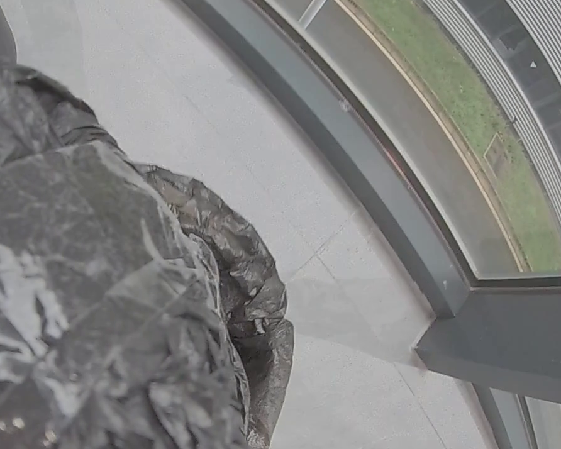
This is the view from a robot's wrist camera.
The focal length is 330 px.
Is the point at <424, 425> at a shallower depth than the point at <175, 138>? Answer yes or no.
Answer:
No
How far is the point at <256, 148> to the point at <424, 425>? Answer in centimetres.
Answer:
60.9
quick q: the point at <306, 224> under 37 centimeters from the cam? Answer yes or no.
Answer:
No
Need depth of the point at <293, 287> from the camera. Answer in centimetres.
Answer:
50.2
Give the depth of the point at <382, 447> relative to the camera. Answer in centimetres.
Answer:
54.9
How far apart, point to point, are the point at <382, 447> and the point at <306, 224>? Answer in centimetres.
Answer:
43.0
